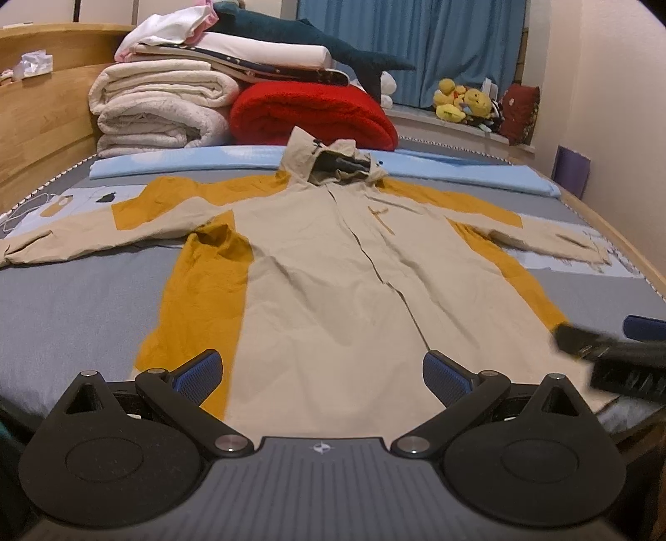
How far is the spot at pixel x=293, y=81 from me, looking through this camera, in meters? 0.921 metres.
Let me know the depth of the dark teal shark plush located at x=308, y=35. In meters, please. 0.909 metres.
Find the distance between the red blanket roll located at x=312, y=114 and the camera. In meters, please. 0.897 metres.
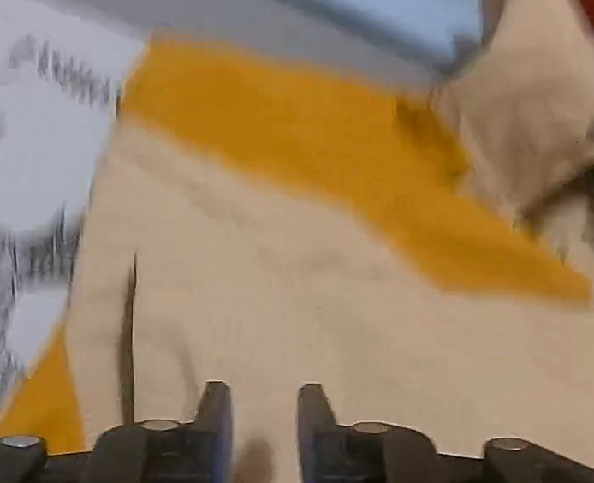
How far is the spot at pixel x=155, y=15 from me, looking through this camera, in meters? 0.392 metres.
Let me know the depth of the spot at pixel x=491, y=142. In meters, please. 0.350 metres.
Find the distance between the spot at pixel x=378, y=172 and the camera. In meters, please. 0.317 metres.
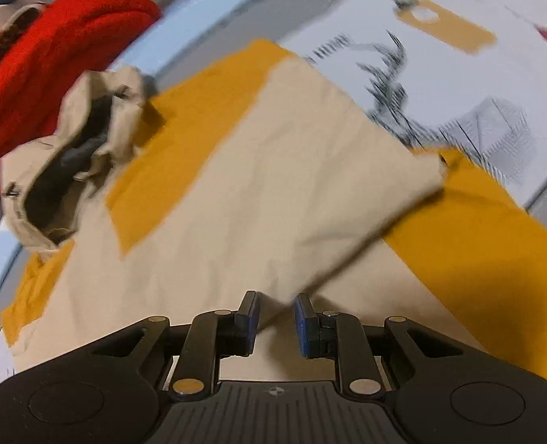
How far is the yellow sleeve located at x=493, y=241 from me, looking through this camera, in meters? 0.135 metres.
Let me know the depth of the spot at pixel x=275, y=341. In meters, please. 0.171 metres.
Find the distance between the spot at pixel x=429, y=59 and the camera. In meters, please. 0.221 metres.
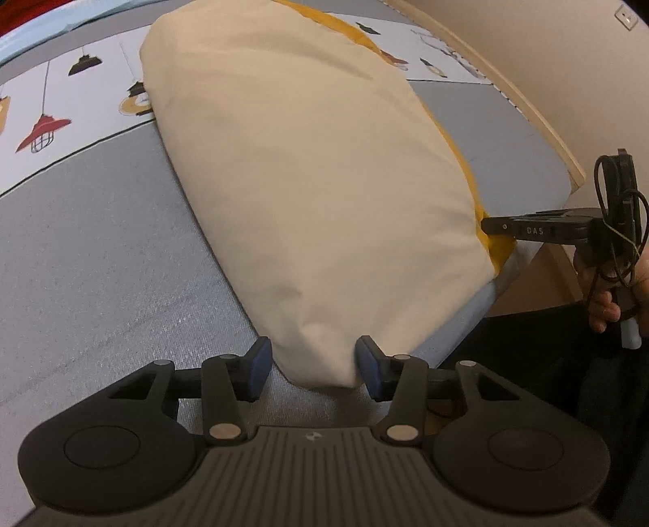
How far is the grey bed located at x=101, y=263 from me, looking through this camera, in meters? 0.169 metres.
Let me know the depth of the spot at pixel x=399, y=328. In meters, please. 0.182 metres.
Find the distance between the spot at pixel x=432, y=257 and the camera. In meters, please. 0.201 metres.
